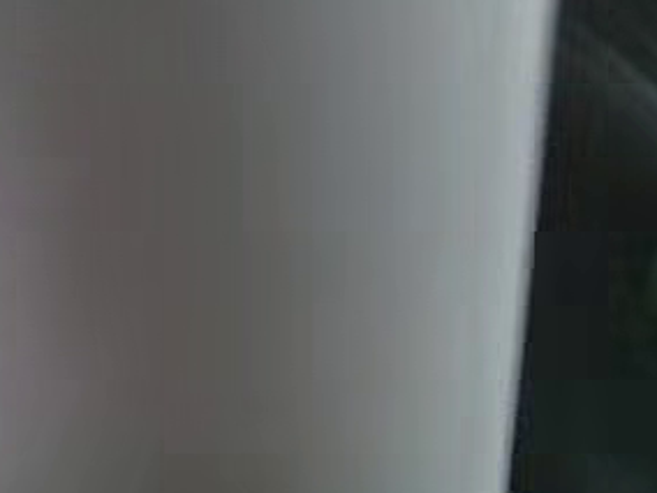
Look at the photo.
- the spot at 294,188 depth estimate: 1.9 inches
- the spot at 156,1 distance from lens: 1.7 inches
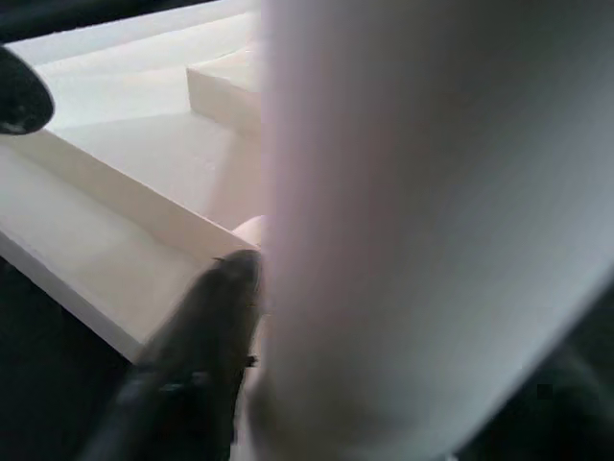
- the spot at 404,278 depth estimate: 3.2 inches
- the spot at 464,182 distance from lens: 2.9 inches
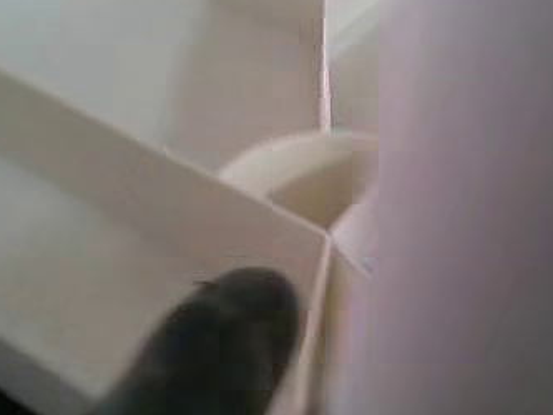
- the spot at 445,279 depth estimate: 2.7 inches
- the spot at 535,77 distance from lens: 2.2 inches
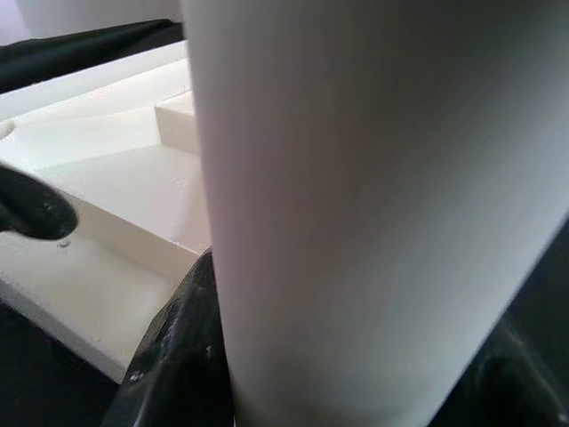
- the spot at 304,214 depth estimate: 2.1 inches
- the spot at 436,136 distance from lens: 1.7 inches
